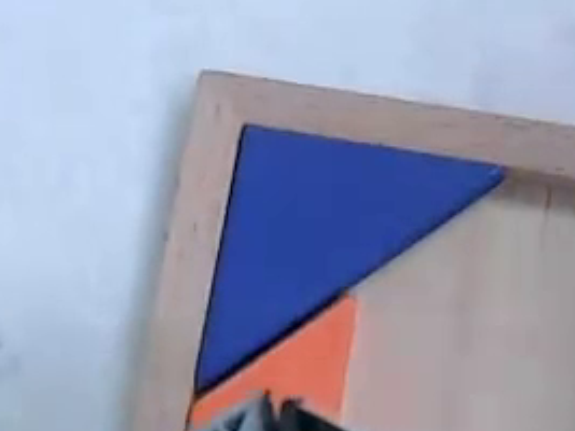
[INFO] point-to-point distance the tray @ (505, 145)–the big blue triangle @ (321, 225): 0.038 metres.
[INFO] depth of the big blue triangle @ (321, 225): 0.182 metres.
[INFO] the surface at (233, 160) depth: 0.187 metres.
[INFO] the surface at (169, 348) distance from viewpoint: 0.180 metres.
